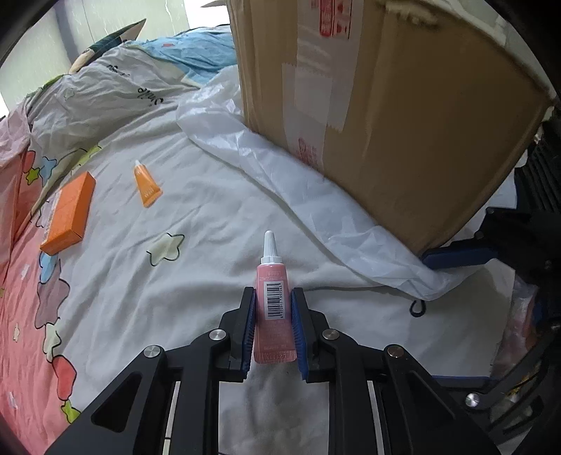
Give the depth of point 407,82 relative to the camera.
2.5 inches
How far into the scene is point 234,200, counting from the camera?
6.7 inches
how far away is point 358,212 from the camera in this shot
5.9 inches
